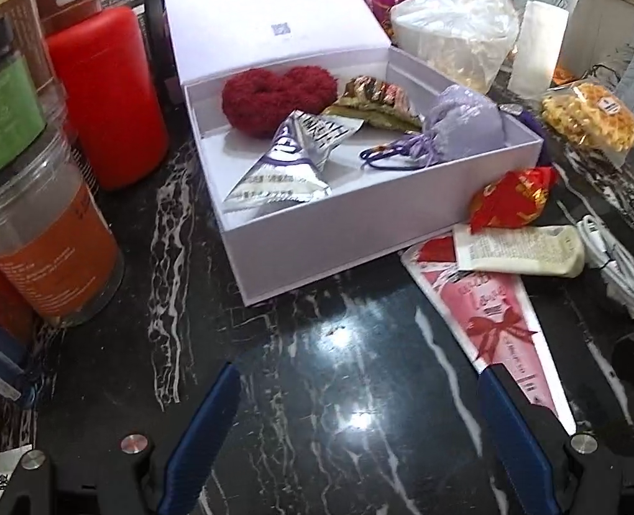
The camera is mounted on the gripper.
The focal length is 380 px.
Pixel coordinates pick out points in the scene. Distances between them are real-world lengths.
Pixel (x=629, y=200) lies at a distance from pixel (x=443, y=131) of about 20.2 cm.
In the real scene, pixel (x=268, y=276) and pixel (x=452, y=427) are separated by 12.7 cm, point to point.
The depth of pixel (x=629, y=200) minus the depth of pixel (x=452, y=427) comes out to 10.3 cm.
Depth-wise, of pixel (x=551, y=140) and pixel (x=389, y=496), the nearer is pixel (x=389, y=496).
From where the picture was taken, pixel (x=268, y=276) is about 21.3 cm away.
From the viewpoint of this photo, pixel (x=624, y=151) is 27.4 cm away.
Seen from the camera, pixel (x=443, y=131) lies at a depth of 26.4 cm.
